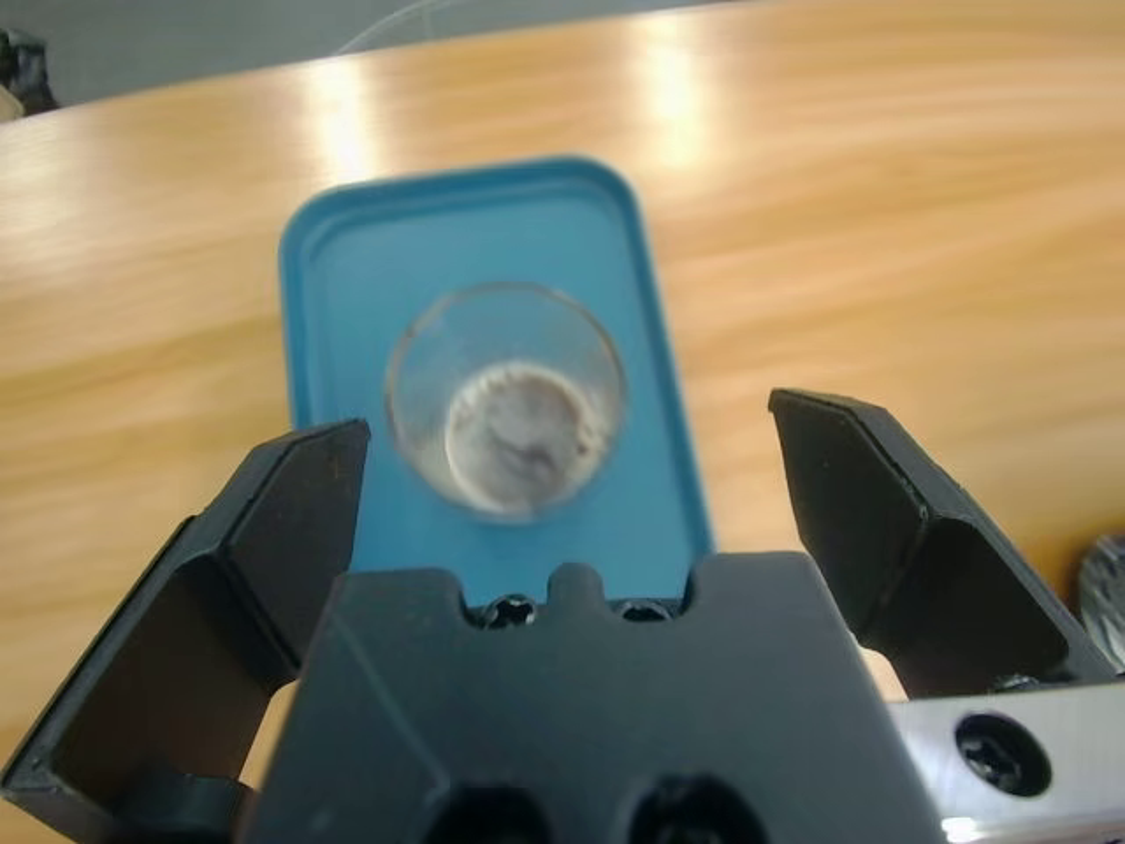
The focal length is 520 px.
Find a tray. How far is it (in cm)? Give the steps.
Position in the image: (373, 254)
Endpoints: (295, 421), (672, 368)
Size in pixels = sqrt((672 - 295)^2 + (421 - 368)^2) = 381 px
Actual size: about 17.0 cm
Distance = focal length * actual size / size in pixels = 520 * 17.0 / 381 = 23.2 cm
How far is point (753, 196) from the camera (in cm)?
25.8
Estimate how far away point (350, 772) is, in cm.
4.3
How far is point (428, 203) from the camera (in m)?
0.254
